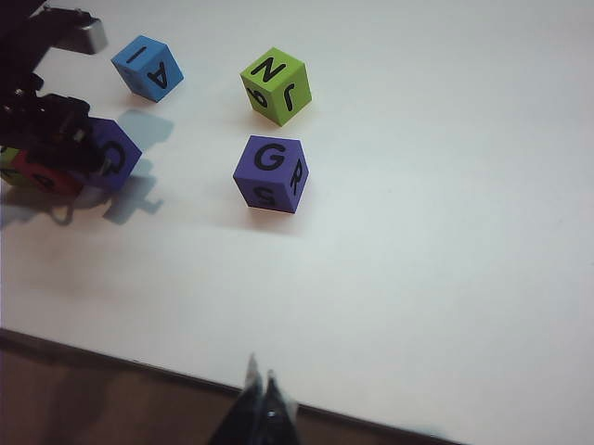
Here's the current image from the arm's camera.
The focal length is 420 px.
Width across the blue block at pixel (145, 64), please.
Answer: About 70 mm across.
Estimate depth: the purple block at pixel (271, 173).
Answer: Somewhere near 377 mm.
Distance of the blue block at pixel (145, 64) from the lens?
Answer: The depth is 493 mm.
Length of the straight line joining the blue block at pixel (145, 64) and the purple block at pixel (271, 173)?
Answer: They're about 239 mm apart.
